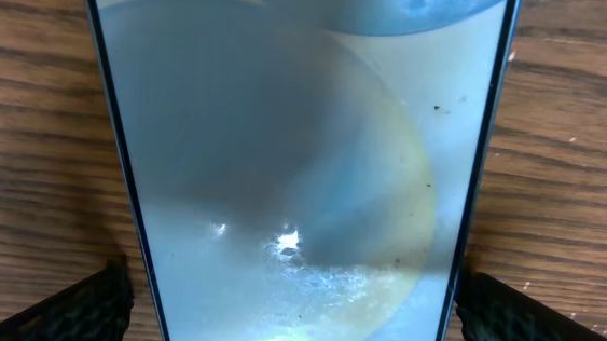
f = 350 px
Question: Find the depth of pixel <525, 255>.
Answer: 9 centimetres

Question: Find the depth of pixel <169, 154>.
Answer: 8 centimetres

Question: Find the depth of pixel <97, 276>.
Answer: 8 centimetres

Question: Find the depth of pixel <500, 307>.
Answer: 8 centimetres

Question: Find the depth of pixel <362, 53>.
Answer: 7 centimetres

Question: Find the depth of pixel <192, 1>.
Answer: 7 centimetres

